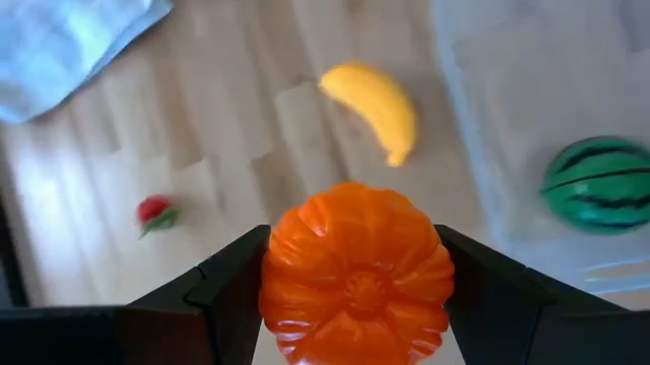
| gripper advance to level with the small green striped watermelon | 9.8 centimeters |
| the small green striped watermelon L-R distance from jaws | 16.0 centimeters to the right |
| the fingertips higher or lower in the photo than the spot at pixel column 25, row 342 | higher |
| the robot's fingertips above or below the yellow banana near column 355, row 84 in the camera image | below |
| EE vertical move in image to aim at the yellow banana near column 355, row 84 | up |
